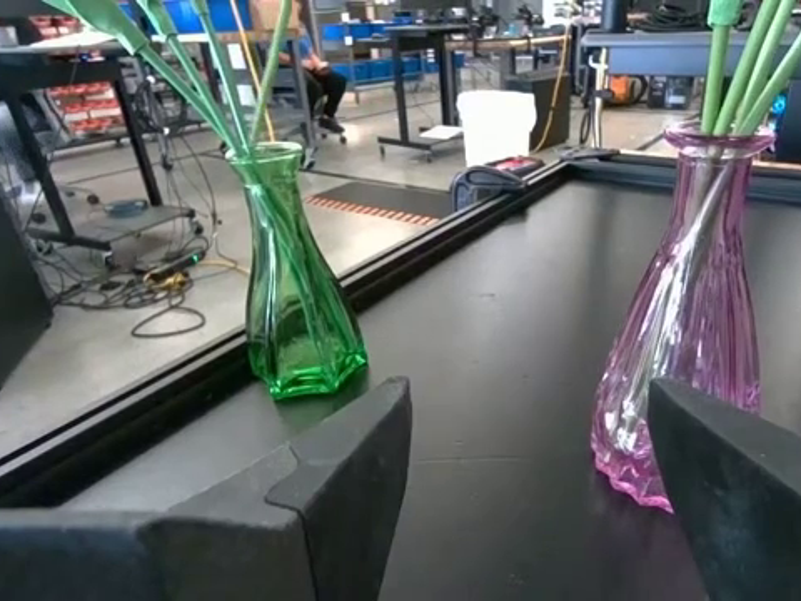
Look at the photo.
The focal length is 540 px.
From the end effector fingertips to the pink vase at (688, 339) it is 0.10 metres.
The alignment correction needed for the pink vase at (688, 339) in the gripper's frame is 0.06 metres right and 0.02 metres down.
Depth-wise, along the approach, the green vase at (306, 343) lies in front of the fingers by 0.17 metres.
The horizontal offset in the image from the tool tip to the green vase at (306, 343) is 0.11 metres left.
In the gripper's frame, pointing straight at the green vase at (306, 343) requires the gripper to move down.
